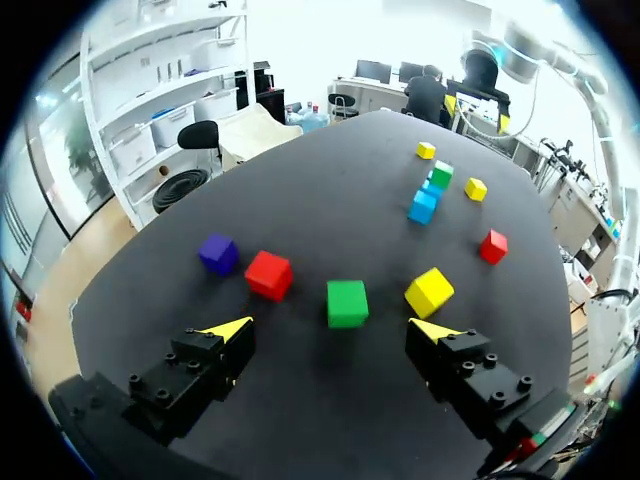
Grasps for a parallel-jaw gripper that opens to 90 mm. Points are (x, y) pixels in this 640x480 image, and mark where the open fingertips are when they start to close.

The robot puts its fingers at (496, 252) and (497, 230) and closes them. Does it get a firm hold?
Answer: No

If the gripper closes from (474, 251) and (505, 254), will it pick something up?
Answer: Yes

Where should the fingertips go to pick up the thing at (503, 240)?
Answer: [[476, 243], [503, 259]]

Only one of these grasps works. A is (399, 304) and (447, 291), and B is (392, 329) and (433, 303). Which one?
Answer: A

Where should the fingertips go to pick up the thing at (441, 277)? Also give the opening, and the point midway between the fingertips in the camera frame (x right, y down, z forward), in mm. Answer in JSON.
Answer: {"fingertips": [[383, 295], [460, 297]], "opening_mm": 88, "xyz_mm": [94, 52, 189]}

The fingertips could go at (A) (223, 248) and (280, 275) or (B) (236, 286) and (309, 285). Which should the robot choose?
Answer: B

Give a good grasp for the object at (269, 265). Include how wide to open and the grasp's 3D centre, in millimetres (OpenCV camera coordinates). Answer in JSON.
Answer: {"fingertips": [[240, 266], [306, 300]], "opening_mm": 80, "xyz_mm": [-57, 36, 195]}

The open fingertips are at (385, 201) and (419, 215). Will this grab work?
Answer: No

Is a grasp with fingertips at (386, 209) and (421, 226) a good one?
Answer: No

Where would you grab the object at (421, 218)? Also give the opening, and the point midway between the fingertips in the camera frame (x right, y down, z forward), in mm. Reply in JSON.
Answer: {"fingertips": [[404, 205], [437, 220]], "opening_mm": 52, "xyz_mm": [128, -45, 275]}

